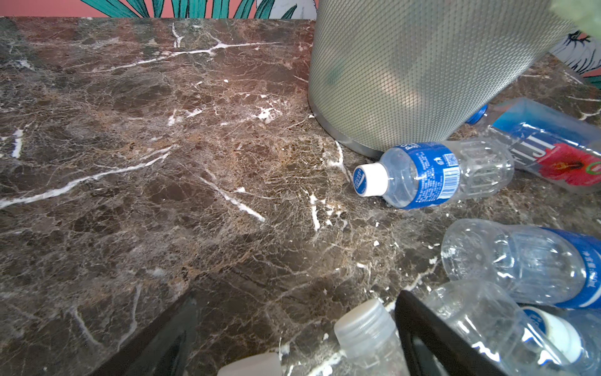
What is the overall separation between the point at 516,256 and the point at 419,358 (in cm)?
15.4

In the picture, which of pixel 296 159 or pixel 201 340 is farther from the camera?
pixel 296 159

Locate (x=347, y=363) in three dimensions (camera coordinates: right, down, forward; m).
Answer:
(0.042, 0.135, 0.168)

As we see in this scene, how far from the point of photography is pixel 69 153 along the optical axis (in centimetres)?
22.5

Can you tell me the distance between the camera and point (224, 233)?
20.5cm

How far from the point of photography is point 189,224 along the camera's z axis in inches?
8.08

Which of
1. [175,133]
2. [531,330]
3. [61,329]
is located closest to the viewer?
[531,330]

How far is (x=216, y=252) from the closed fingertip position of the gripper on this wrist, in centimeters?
12.5

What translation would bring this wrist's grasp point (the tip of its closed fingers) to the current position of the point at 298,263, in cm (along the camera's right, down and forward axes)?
(0.4, 2.2, 10.6)

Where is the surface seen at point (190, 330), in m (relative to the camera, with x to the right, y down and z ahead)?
(-0.044, 0.059, 0.090)

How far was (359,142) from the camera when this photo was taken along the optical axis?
0.26 m

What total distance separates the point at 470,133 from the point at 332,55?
25.5cm

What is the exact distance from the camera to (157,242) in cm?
19.3

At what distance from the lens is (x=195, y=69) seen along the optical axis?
315 mm

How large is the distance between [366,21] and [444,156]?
0.440ft

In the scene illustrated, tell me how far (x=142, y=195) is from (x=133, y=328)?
109mm

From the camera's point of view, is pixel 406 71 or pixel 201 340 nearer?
pixel 201 340

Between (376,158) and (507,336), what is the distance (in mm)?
184

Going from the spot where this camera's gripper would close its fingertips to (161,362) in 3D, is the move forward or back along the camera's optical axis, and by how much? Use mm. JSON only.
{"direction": "back", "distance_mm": 20}

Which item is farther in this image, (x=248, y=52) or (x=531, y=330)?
(x=248, y=52)

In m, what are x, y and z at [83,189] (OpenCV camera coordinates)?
(-0.209, 0.007, 0.209)

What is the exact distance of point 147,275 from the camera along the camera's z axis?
18.0 centimetres

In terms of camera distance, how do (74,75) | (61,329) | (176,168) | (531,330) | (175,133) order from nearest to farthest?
(531,330), (61,329), (176,168), (175,133), (74,75)

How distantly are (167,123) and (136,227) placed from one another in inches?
4.88

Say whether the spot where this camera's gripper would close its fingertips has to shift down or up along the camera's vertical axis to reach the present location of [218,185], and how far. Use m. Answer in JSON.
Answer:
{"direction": "up", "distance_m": 0.047}

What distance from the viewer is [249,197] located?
227 mm

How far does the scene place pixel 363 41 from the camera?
7.43 inches
